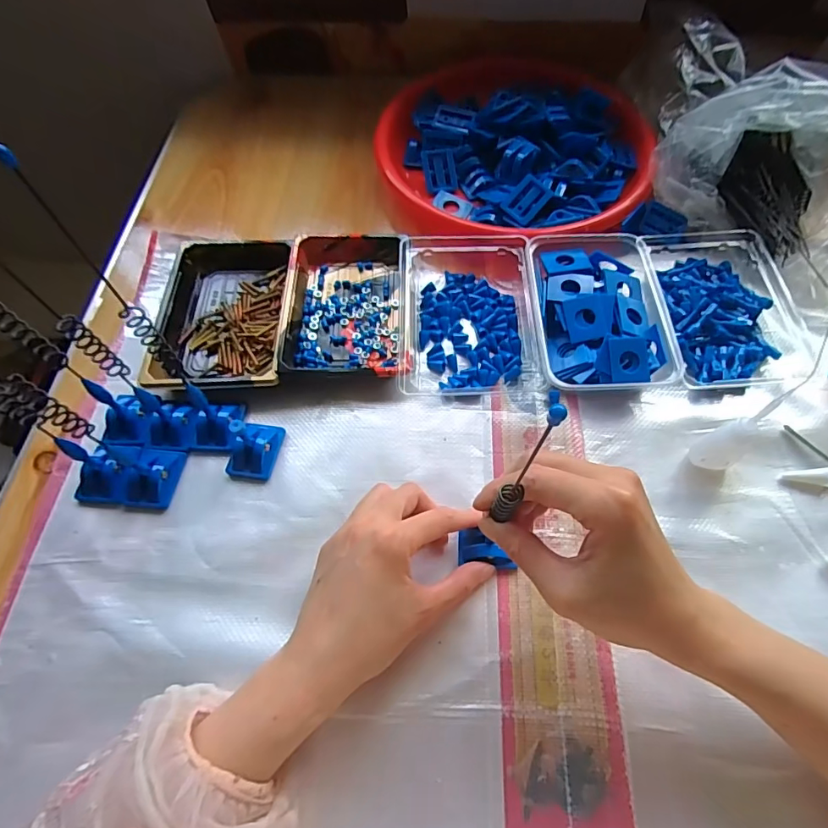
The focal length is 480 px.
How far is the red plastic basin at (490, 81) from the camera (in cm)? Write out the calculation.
Edge pixels: (374, 145), (657, 145)
Real size ≈ 31.4 cm
Size in pixels = 657 - 374 = 283 px
Depth = focal length * real size / size in pixels = 480 * 31.4 / 283 = 53.3 cm
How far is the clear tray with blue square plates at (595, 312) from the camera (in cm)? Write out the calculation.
Edge pixels: (607, 234), (606, 388)
Real size ≈ 13.7 cm
Size in pixels = sqrt((607 - 606)^2 + (388 - 234)^2) = 154 px
Depth = focal length * real size / size in pixels = 480 * 13.7 / 154 = 42.7 cm
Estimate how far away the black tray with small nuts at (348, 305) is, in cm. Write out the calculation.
Edge pixels: (340, 235), (340, 372)
Real size ≈ 12.4 cm
Size in pixels = 372 - 235 = 137 px
Depth = focal length * real size / size in pixels = 480 * 12.4 / 137 = 43.4 cm
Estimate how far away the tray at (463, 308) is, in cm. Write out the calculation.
Edge pixels: (472, 238), (472, 395)
Real size ≈ 14.1 cm
Size in pixels = 395 - 238 = 157 px
Depth = focal length * real size / size in pixels = 480 * 14.1 / 157 = 43.1 cm
